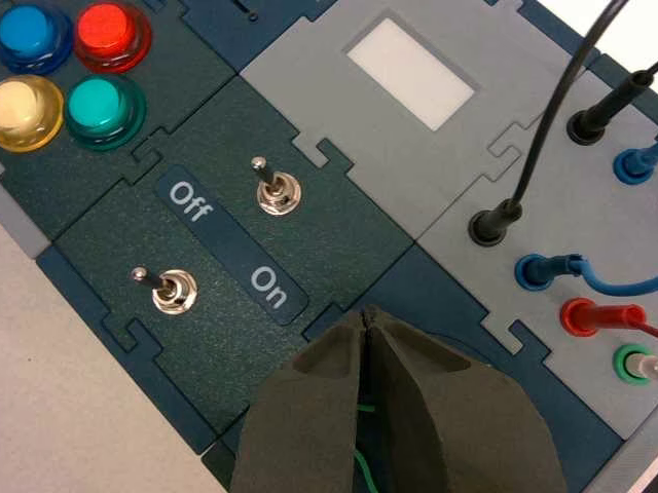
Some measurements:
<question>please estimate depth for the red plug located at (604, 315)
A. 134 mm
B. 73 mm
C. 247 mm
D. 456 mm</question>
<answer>A</answer>
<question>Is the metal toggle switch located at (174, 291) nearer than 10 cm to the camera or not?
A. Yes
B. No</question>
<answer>B</answer>
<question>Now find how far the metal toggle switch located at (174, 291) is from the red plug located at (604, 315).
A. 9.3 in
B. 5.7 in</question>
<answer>B</answer>
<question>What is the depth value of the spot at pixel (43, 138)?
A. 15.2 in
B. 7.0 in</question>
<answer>B</answer>
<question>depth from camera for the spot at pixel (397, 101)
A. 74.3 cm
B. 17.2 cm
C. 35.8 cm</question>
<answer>B</answer>
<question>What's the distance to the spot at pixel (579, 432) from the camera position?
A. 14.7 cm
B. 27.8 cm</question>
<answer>A</answer>
